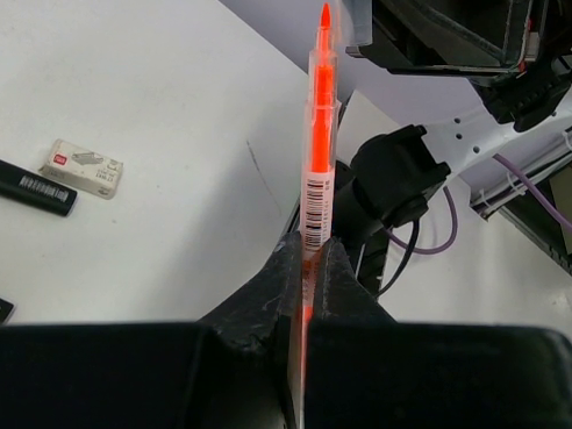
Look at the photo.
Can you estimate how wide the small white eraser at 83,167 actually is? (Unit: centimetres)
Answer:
roughly 3.3 centimeters
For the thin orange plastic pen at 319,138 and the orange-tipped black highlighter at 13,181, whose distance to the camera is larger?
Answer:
the orange-tipped black highlighter
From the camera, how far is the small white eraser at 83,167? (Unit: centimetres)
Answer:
roughly 36.5 centimeters
